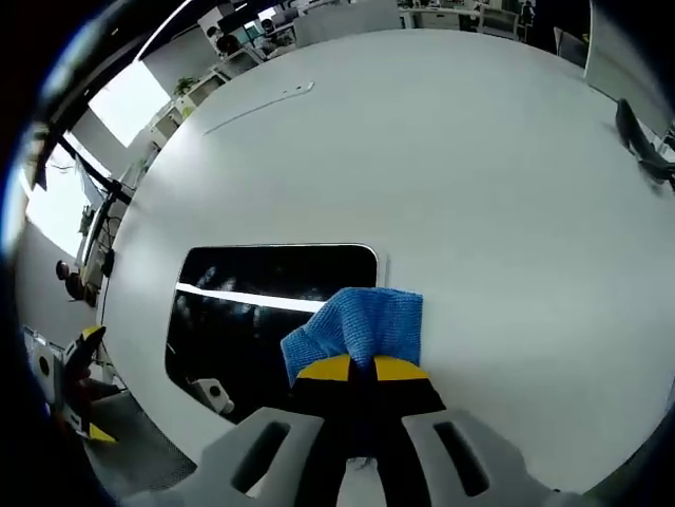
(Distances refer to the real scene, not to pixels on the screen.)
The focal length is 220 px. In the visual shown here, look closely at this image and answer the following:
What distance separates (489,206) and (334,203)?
0.13 m

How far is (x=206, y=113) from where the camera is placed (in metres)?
0.51

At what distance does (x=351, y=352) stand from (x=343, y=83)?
0.40 m

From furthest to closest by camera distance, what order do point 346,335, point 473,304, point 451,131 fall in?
point 451,131, point 473,304, point 346,335

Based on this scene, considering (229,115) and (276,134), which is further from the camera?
(229,115)

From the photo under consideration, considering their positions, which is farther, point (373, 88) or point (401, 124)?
point (373, 88)

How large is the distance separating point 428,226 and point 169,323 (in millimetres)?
291

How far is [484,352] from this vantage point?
0.12 meters

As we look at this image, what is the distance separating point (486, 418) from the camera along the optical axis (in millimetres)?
96

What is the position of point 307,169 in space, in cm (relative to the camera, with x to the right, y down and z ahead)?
(-4.5, -9.1, 21.6)

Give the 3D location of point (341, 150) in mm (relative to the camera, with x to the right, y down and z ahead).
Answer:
(-9, -112, 215)

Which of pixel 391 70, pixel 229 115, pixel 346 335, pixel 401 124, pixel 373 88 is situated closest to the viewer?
pixel 346 335

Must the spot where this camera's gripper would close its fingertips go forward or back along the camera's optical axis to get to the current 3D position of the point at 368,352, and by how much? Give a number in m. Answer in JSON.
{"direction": "back", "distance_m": 0.025}

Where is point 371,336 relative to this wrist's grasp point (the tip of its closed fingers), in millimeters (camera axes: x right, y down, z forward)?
(0, -15, -21)

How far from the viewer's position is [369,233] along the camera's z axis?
16.8cm

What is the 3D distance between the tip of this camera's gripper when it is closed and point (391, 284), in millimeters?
45

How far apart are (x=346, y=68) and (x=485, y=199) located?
408 millimetres

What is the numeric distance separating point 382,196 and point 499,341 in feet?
0.47

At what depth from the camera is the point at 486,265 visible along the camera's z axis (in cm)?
13.6

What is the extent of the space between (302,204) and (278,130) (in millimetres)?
167

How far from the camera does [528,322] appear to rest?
0.11m

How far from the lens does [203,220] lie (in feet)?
0.78

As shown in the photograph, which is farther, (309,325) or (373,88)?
(373,88)

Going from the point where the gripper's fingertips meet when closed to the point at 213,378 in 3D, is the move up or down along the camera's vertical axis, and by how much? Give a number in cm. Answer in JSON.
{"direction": "down", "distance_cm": 5.3}

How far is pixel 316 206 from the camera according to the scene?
7.53 inches

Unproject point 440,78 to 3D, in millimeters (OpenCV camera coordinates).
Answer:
(146, -288, 250)

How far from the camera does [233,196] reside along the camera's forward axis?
235 millimetres
